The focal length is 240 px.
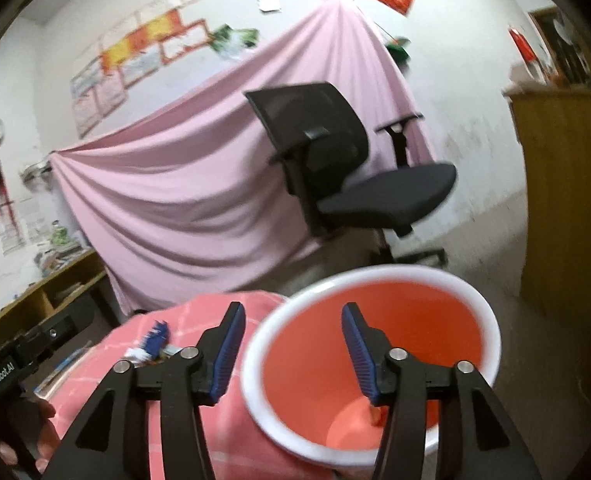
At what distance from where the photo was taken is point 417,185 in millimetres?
581

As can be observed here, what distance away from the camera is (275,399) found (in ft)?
0.701

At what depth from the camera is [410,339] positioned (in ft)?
0.993

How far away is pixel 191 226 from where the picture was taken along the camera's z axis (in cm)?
100.9

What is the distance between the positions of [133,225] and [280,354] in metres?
1.040

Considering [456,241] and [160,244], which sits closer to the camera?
[160,244]

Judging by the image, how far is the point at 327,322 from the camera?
0.333 meters

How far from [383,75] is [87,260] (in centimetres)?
176.7

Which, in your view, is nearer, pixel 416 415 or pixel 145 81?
pixel 416 415

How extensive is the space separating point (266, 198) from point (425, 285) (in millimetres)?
845

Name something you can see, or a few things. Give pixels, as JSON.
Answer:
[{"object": "small reddish scrap", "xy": [376, 415]}]

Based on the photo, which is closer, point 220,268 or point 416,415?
point 416,415

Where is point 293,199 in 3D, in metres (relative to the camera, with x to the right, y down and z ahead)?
(-0.007, -0.179, 1.043)

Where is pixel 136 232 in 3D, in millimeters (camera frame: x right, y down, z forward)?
(-757, -42, 957)

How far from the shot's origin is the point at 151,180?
94.3 cm

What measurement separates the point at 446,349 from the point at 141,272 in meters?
1.219

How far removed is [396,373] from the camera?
6.7 cm

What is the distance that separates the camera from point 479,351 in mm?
154
